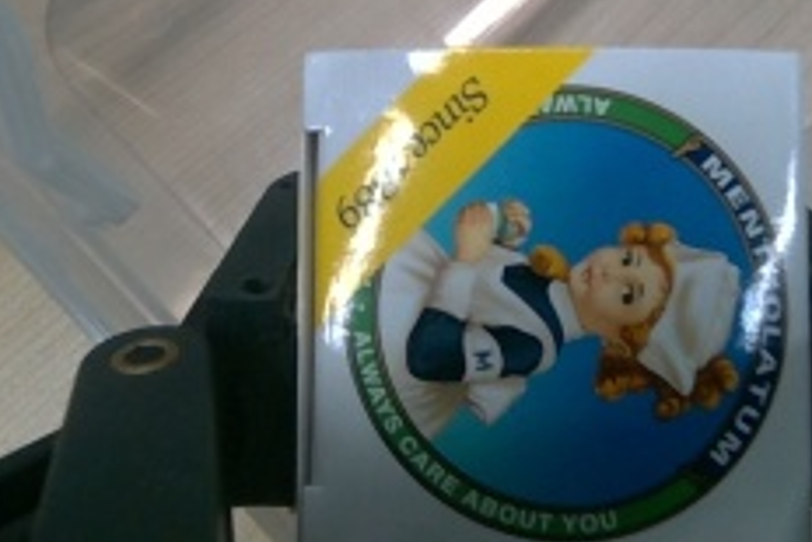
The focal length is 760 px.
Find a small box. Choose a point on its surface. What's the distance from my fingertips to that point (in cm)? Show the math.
Where the fingertips would meet: pixel (506, 222), depth: about 11.2 cm
Small box: pixel (554, 361), depth: about 6.9 cm
Forward = object depth - fingertip depth = 6.9 - 11.2 = -4.3 cm
Right of the fingertips: about 0.0 cm
Down from the fingertips: about 1.0 cm
Distance = sqrt(forward^2 + right^2 + down^2) = sqrt((-4.3)^2 + 0.0^2 + 1.0^2) = 4.4 cm
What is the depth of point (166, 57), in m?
0.20
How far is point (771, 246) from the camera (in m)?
0.07
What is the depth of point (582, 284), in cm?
7.0
